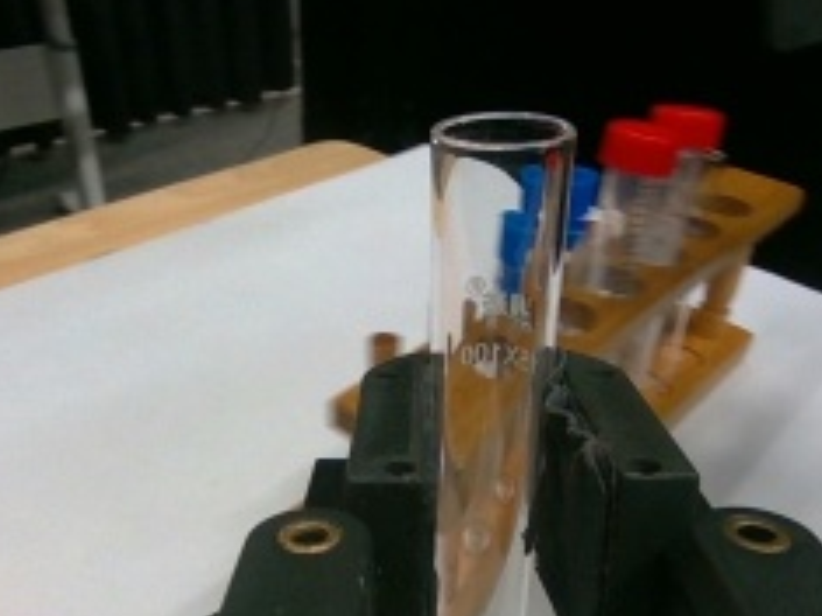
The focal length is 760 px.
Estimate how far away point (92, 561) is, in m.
0.248
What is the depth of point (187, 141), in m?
2.210
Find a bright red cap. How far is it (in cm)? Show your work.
Location: (641, 145)
Endpoints: (602, 138), (677, 156)
Apparent size = √((677 - 602)² + (156 - 138)²) = 77 px
Actual size ≈ 2.2 cm
Depth = focal length · actual size / apparent size = 760 · 2.2 / 77 = 21.7 cm
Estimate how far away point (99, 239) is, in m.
0.464
